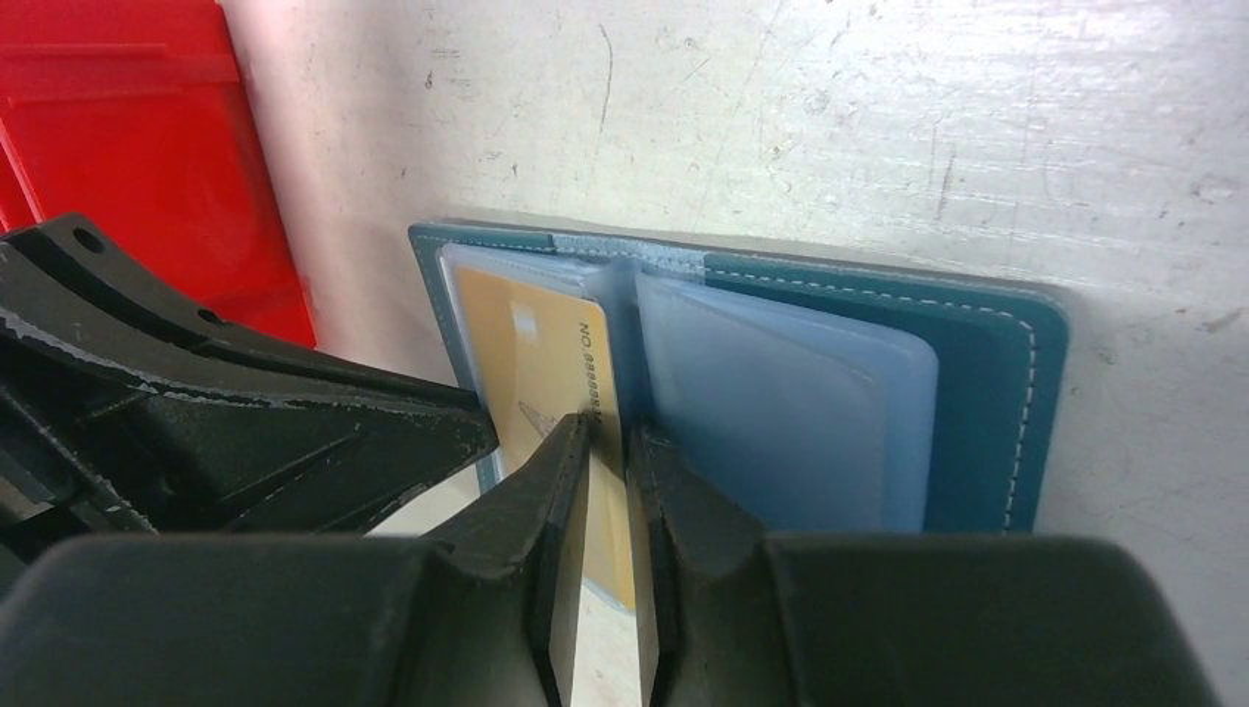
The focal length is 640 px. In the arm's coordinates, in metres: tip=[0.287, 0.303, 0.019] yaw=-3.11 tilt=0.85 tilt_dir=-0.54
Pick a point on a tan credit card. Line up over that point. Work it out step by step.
Tan credit card: at (535, 327)
Spot straight below the gripper: (606, 430)
Offset right in the picture: about -0.019 m
Offset up in the picture: about 0.021 m
Picture right, in the arm's axes = (cos(yaw), sin(yaw)) = (cos(-3.11), sin(-3.11)) = (-1.000, -0.032)
Picture up, in the arm's axes = (-sin(yaw), cos(yaw)) = (0.032, -1.000)
Move = offset right * picture right + offset up * picture up = -0.019 * (-1.000, -0.032) + 0.021 * (0.032, -1.000) = (0.020, -0.020) m
New position = tip + move = (0.287, 0.303) + (0.020, -0.020) = (0.307, 0.283) m
Distance to move = sqrt(0.020^2 + (-0.020)^2) = 0.028 m
Already lined up (within 0.02 m)? 0.028 >= 0.02, so no
